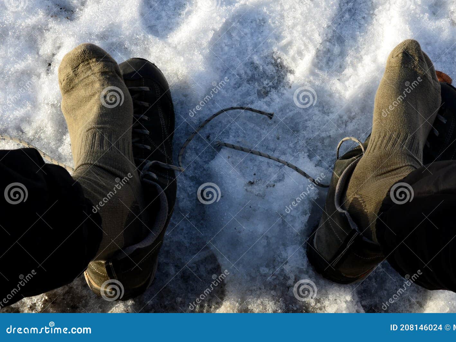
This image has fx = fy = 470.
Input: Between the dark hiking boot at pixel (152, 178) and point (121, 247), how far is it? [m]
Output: In the real scene, point (121, 247) and the dark hiking boot at pixel (152, 178) are separated by 0.101 meters, point to point.
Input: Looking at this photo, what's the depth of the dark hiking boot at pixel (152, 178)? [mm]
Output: The distance between the lens and the dark hiking boot at pixel (152, 178) is 566 millimeters.
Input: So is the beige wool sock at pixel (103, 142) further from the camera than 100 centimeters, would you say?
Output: no
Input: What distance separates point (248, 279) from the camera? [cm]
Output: Point (248, 279) lies at roughly 60.9 centimeters from the camera.
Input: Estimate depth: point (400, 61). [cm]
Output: The distance between the lens and point (400, 61) is 61.6 centimeters.
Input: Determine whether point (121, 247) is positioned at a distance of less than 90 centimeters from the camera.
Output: yes
